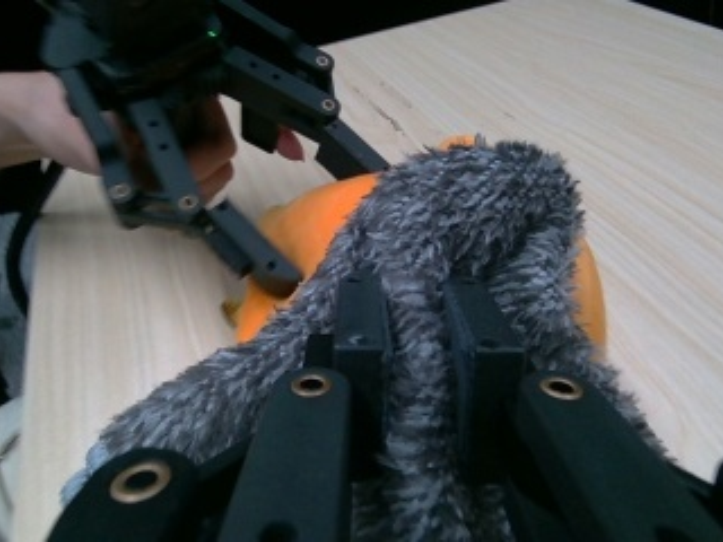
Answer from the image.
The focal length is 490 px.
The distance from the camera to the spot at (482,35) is 19.5 inches.
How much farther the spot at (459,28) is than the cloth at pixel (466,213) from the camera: 16.6 inches.
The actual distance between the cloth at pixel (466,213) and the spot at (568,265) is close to 0.9 inches.
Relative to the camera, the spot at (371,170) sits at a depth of 7.3 inches.
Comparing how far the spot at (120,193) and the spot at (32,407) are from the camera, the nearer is the spot at (120,193).
